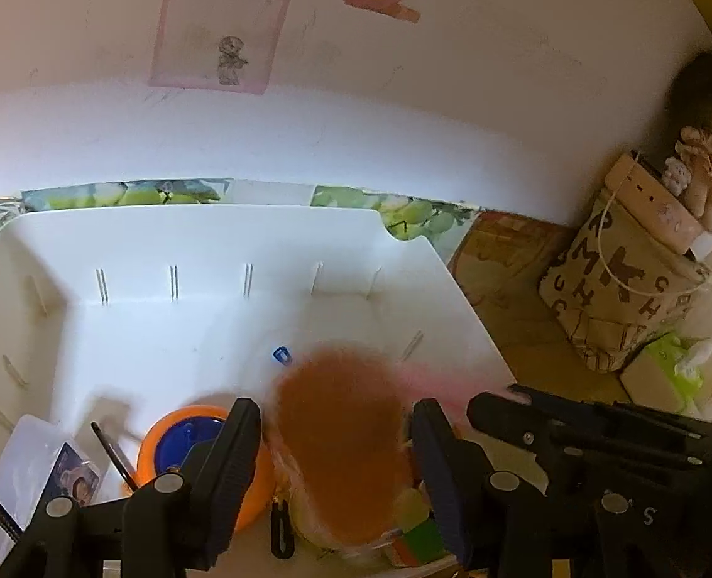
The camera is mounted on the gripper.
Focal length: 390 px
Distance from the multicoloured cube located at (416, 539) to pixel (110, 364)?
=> 22.3 cm.
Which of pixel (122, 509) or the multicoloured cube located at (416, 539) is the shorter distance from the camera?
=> Pixel (122, 509).
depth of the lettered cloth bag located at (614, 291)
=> 34.5 cm.
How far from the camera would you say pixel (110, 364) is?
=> 22.6 cm.
